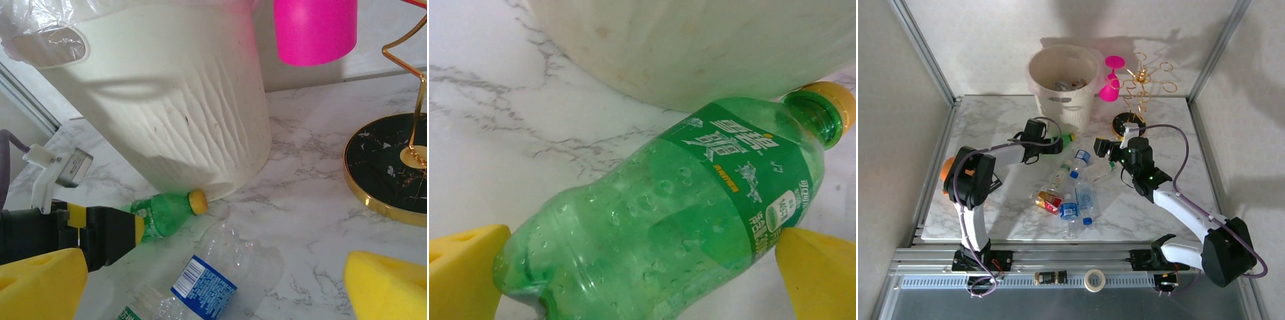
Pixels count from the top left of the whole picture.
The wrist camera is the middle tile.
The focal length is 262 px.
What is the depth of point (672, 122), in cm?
14.5
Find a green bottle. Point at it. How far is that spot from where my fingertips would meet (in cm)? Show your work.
Where the fingertips would meet: pixel (644, 240), depth ≈ 9.5 cm
Green bottle: pixel (682, 220), depth ≈ 7.8 cm
Ahead = object depth − fingertip depth = 7.8 − 9.5 = -1.7 cm
Right of the fingertips ≈ 1.1 cm
Down from the fingertips ≈ -1.1 cm
Straight-line distance = √(ahead² + right² + down²) = √((-1.7)² + 1.1² + (-1.1)²) = 2.3 cm
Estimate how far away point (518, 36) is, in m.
0.134
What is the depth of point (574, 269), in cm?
7.0
